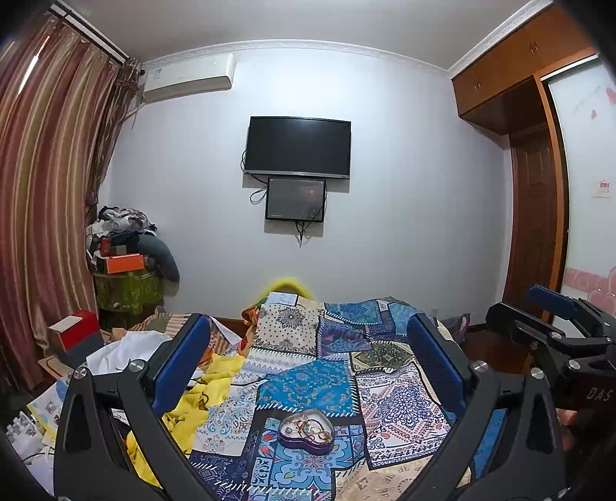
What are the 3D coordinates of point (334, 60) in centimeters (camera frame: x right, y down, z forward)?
(22.0, -159.3, 153.2)

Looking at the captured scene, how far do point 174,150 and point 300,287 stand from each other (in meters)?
1.491

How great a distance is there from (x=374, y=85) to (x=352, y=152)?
0.680 m

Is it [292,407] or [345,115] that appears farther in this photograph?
[345,115]

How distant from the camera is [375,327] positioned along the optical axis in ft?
3.038

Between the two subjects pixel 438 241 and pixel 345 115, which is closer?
pixel 345 115

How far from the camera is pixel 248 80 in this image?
60.11 inches

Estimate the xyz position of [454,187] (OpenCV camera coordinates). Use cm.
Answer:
(124.4, -52.0, 170.0)

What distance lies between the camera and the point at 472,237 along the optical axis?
1.759 metres

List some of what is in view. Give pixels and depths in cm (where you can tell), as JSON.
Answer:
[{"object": "purple heart-shaped tin", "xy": [307, 431], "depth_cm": 33.2}, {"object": "cluttered stand", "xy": [123, 269], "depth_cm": 116.8}, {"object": "patchwork bedspread", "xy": [308, 385], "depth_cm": 49.6}, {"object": "red box", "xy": [73, 331]}, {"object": "yellow cloth", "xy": [208, 397], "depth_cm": 47.4}]

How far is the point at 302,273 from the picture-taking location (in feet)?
5.670

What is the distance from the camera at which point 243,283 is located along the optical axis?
1.714 m

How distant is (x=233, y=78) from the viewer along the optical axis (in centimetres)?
150.7

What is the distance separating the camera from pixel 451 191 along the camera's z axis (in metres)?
1.702

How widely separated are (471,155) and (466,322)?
147.5 cm

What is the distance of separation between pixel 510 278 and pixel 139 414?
8.465 feet

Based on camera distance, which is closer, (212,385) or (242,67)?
(212,385)

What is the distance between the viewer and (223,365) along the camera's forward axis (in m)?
0.655
